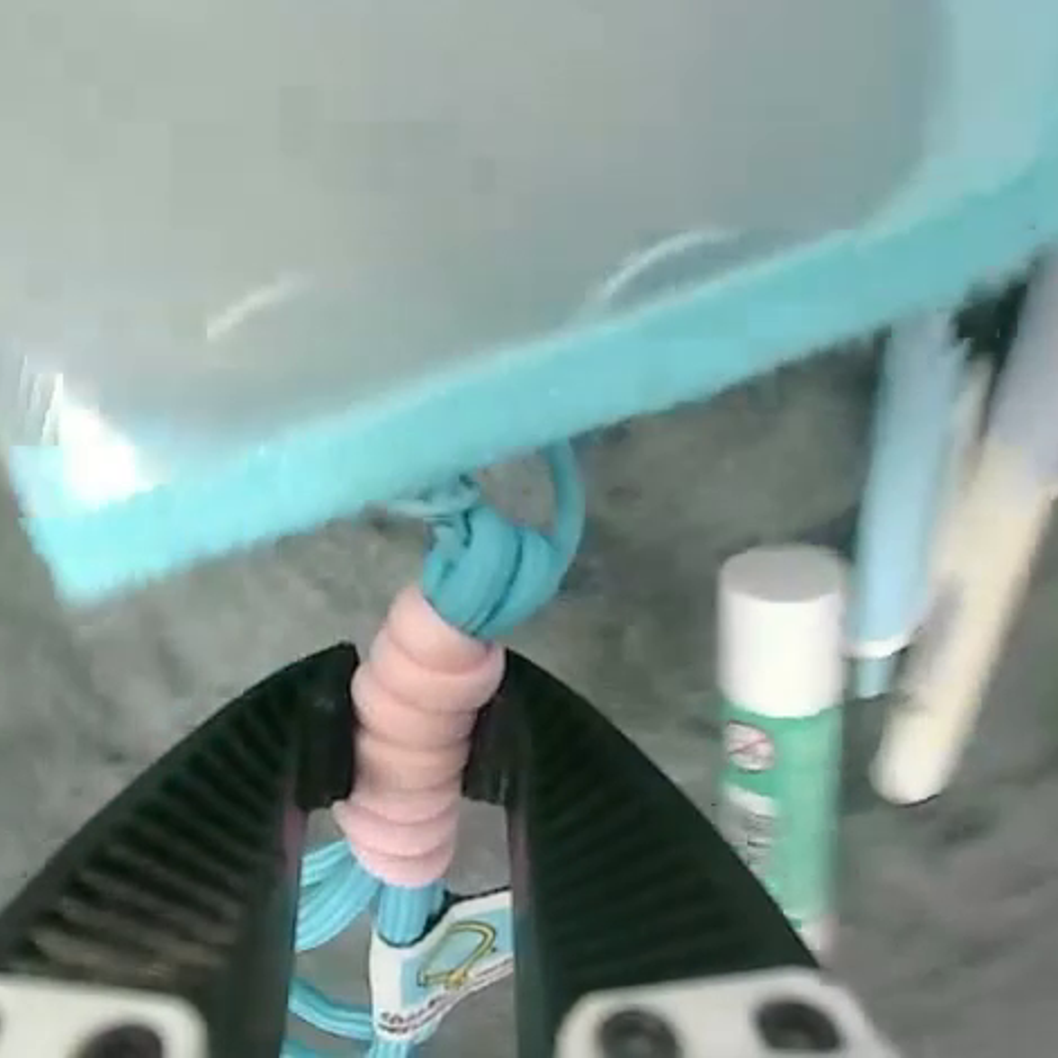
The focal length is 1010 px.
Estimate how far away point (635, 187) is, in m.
0.143
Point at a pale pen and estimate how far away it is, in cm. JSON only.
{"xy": [1000, 586], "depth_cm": 16.5}
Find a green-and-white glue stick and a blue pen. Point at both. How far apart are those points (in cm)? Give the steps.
Green-and-white glue stick: at (779, 721), depth ≈ 17.0 cm
Blue pen: at (910, 482), depth ≈ 15.8 cm
Difference across the image ≈ 4.3 cm
Depth difference = 17.0 - 15.8 = 1.2 cm
Total distance = √(difference across the image² + depth difference²) = √(4.3² + 1.2²) = 4.5 cm
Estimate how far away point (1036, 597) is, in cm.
17.4
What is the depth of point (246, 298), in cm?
15.2
